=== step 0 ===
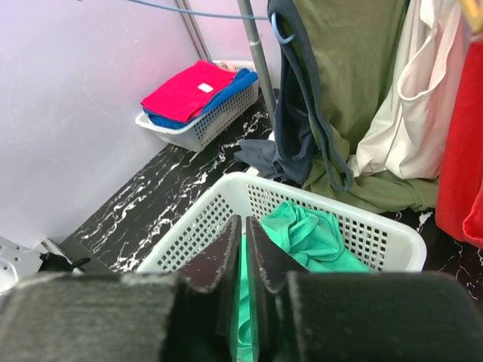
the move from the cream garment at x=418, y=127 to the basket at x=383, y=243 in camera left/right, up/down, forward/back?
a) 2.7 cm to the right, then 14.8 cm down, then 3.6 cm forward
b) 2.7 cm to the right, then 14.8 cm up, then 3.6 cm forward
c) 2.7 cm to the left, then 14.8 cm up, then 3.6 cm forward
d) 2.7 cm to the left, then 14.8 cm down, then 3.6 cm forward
d
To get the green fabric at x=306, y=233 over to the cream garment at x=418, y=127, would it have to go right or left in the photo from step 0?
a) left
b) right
b
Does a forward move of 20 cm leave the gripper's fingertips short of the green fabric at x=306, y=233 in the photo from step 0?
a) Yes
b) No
b
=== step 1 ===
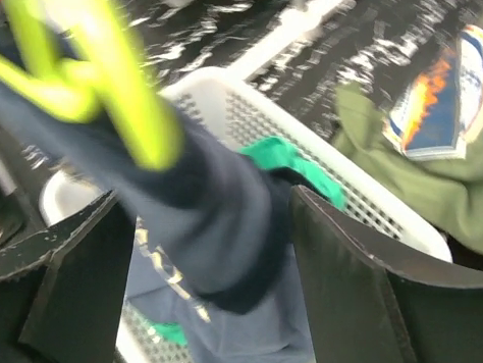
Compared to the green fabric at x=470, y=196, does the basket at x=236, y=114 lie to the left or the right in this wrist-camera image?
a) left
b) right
a
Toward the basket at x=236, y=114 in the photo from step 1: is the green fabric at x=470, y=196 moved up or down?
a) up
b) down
a
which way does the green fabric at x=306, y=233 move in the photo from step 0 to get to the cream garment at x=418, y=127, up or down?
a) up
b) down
a
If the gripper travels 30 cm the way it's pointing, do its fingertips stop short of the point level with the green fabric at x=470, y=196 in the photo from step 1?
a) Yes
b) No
b
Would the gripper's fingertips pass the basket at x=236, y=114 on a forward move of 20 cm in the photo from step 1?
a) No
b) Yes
a
